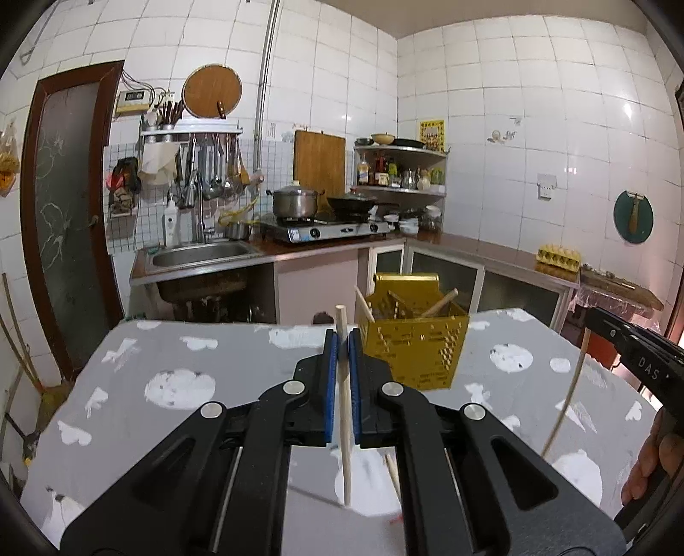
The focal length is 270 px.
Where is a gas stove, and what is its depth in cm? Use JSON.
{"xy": [319, 228], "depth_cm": 128.7}
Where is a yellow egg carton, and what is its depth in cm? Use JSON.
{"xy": [554, 255], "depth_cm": 115.8}
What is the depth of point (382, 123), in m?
2.032
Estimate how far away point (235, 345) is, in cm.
44.9
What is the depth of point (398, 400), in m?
0.071
